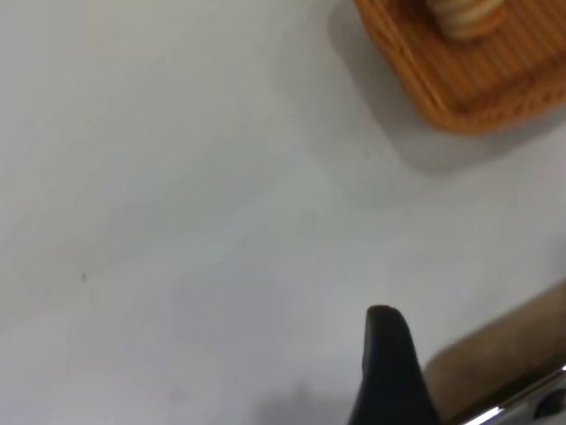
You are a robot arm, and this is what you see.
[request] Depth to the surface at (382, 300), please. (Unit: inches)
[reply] 18.1 inches
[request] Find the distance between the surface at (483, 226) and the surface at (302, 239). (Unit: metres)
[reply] 0.154 metres
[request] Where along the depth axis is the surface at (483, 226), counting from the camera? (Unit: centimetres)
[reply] 47.1 centimetres
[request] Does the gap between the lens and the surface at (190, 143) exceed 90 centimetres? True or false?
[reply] false
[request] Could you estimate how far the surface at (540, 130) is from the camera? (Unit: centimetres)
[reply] 49.1 centimetres
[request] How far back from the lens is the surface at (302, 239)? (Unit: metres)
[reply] 0.478 metres
